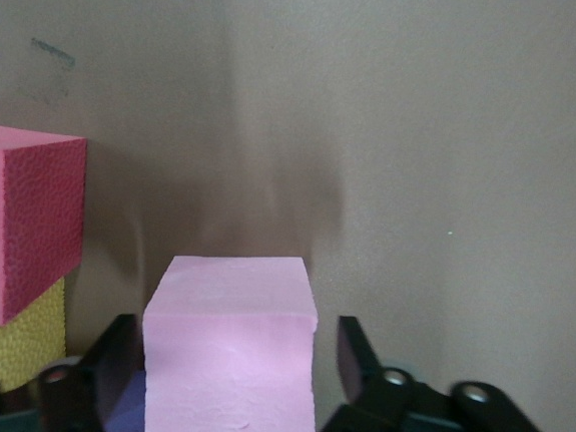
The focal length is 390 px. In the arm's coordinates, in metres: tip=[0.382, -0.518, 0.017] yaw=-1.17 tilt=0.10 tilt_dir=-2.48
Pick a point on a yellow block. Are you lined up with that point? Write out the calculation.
Yellow block: at (8, 354)
Going straight down, the gripper lands at: (237, 342)
Offset right in the image ≈ -0.086 m
Offset up in the image ≈ 0.008 m, after correcting for the viewing angle (in raw pixels, the point is below the landing spot)
Image right, in the arm's axes = (cos(yaw), sin(yaw)) = (cos(-1.17), sin(-1.17)) = (0.390, -0.921)
Image up, in the arm's axes = (-sin(yaw), cos(yaw)) = (0.921, 0.390)
Move = offset right × image right + offset up × image up = -0.086 × (0.390, -0.921) + 0.008 × (0.921, 0.390) = (-0.026, 0.082) m
Goal = tip + move = (0.382, -0.518) + (-0.026, 0.082) = (0.356, -0.436) m
Length of the move = √((-0.026)² + 0.082²) = 0.086 m
Lined up (within 0.02 m)? 0.086 ≥ 0.02, so no
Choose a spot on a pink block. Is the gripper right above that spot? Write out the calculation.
Pink block: at (10, 183)
Going straight down, the gripper lands at: (237, 342)
Offset right in the image ≈ -0.068 m
Offset up in the image ≈ 0.075 m
Image right, in the arm's axes = (cos(yaw), sin(yaw)) = (cos(-1.17), sin(-1.17)) = (0.390, -0.921)
Image up, in the arm's axes = (-sin(yaw), cos(yaw)) = (0.921, 0.390)
Move = offset right × image right + offset up × image up = -0.068 × (0.390, -0.921) + 0.075 × (0.921, 0.390) = (0.043, 0.092) m
Goal = tip + move = (0.382, -0.518) + (0.043, 0.092) = (0.425, -0.426) m
Length of the move = √(0.043² + 0.092²) = 0.102 m
Lined up (within 0.02 m)? 0.102 ≥ 0.02, so no
